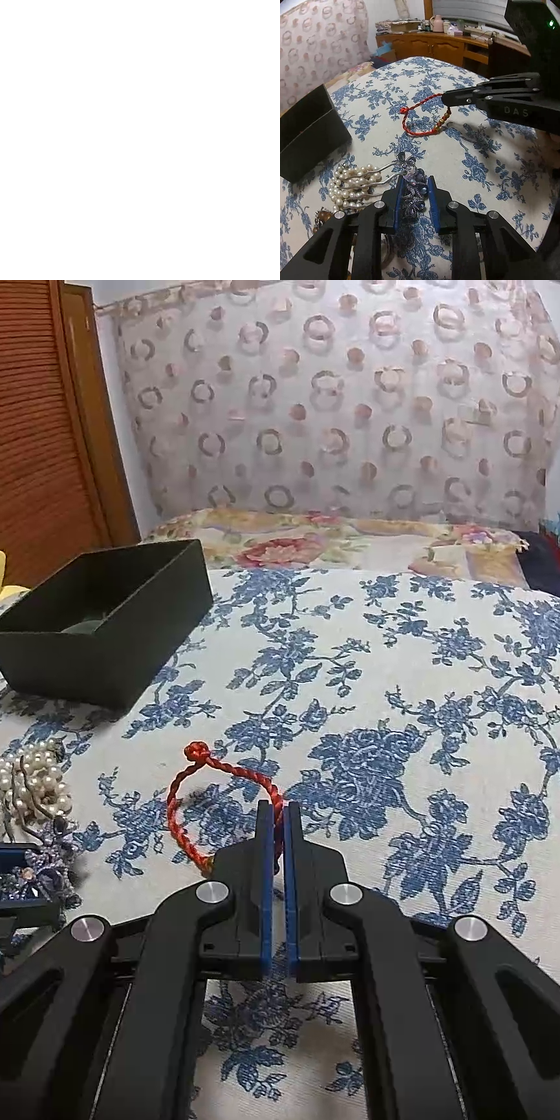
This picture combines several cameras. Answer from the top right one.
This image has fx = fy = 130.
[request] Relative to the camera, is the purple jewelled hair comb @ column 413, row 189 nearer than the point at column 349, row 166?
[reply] Yes
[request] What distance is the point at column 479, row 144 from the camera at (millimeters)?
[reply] It's roughly 160 mm from the lens.
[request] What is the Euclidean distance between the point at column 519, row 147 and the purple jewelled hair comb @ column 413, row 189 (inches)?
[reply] Roughly 6.3 in in a straight line.
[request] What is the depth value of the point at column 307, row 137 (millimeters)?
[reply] Roughly 117 mm.
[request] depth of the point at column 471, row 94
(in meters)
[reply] The depth is 0.129 m.
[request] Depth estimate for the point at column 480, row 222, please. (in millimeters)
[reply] It's roughly 63 mm from the lens.
